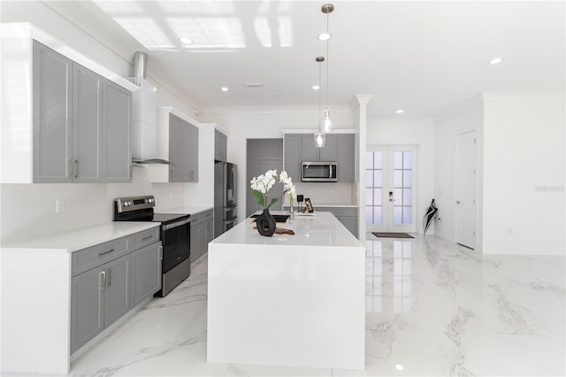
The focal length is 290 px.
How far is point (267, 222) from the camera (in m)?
2.283
